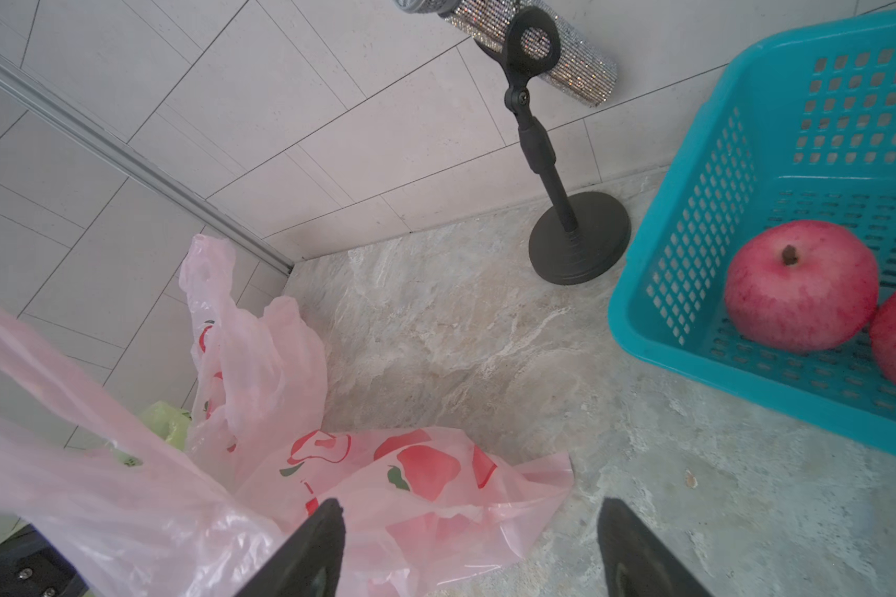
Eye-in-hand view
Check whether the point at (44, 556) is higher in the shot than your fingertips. No.
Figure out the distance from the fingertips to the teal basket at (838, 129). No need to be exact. It's 15 inches.
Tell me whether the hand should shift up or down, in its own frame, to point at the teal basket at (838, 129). Shift up.
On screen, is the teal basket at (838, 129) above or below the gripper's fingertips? In the photo, the teal basket at (838, 129) is above the gripper's fingertips.
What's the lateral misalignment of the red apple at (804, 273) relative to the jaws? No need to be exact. About 8 inches right, I think.
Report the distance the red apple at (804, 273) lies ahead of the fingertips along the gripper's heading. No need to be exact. The red apple at (804, 273) is 6 inches ahead.
